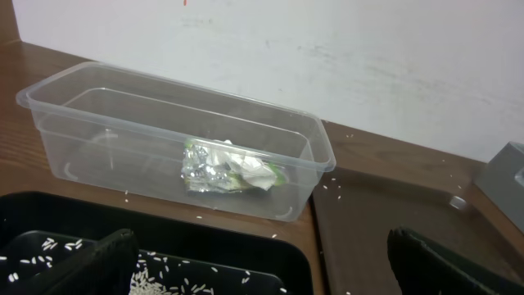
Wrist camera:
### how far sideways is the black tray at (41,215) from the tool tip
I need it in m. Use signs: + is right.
-0.198

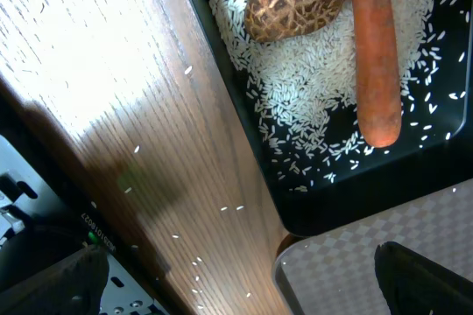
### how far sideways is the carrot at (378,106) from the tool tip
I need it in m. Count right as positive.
0.092

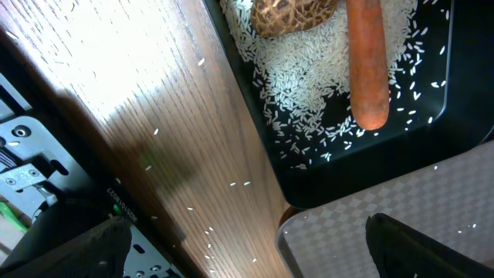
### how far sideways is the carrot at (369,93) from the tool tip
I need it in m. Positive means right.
0.092

